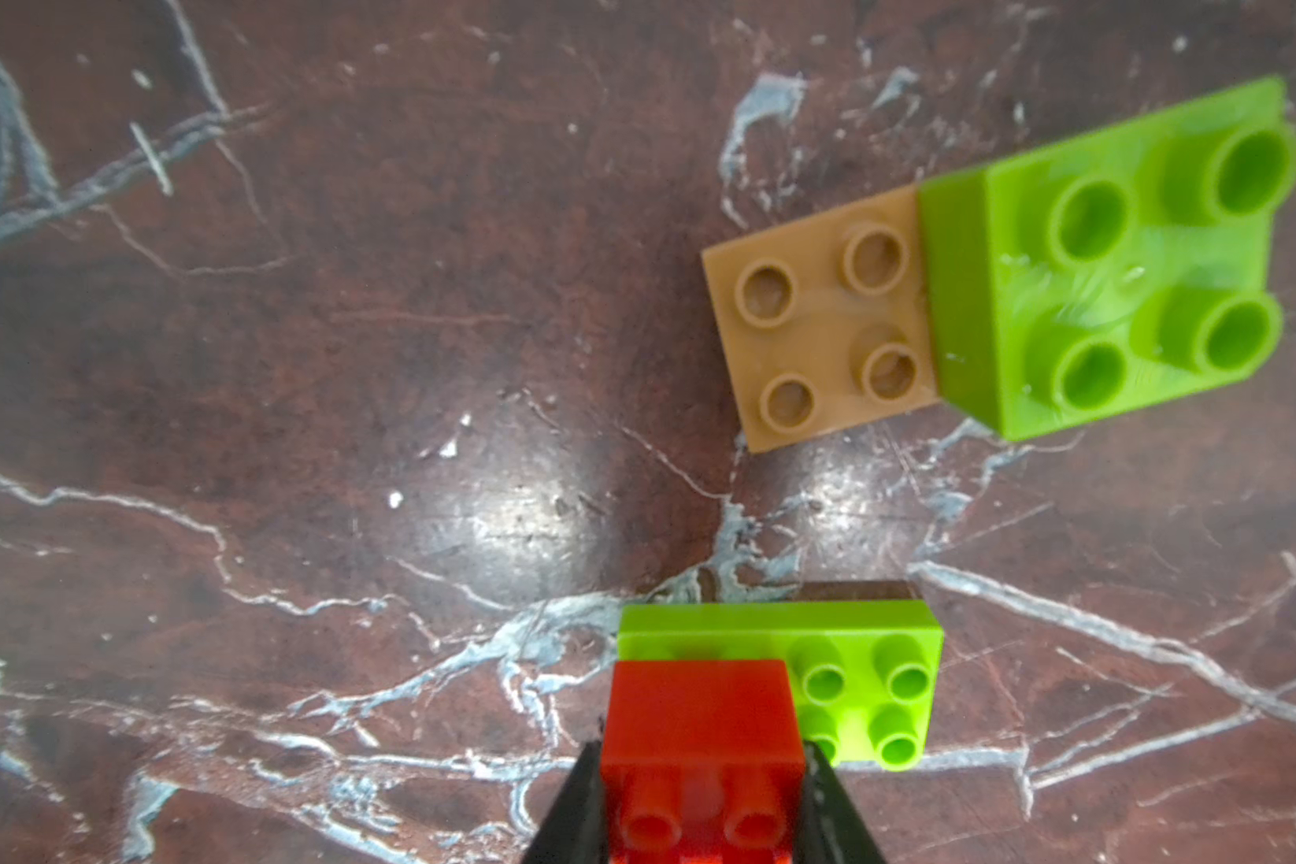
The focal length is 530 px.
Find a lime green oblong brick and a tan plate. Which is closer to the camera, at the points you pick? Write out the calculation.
Lime green oblong brick: pixel (870, 686), depth ~ 10.6 cm
Tan plate: pixel (822, 328), depth ~ 8.3 cm
Comparison: 8.3 < 10.6
Closer to the camera: tan plate
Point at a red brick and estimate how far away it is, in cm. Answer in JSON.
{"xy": [701, 708], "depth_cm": 8.8}
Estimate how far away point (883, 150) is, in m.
0.08
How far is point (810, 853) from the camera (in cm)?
7.5
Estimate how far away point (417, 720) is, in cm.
12.1
